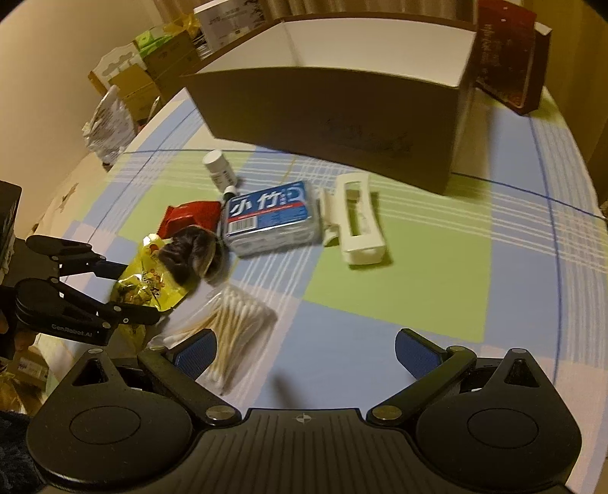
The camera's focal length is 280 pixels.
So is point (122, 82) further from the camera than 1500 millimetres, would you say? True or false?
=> false
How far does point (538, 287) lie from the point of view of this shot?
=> About 17.7 centimetres.
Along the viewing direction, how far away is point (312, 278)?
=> It's about 23.7 centimetres away.
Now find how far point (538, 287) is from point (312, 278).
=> 20.2 centimetres or so.
